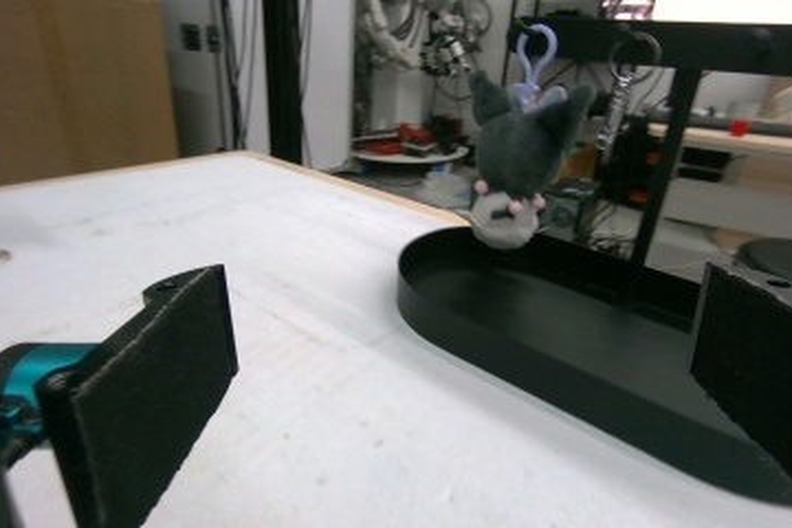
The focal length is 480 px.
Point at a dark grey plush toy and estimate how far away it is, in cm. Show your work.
Position in the image: (526, 137)
Edge pixels: (507, 246), (527, 111)
Size in the image = sqrt((527 - 507)^2 + (246 - 111)^2) = 136 px
Real size ≈ 9.8 cm
Distance from the camera = focal length * real size / size in the image = 480 * 9.8 / 136 = 34.6 cm
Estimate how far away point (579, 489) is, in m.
0.211
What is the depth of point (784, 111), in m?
1.409
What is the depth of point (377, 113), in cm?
327.6
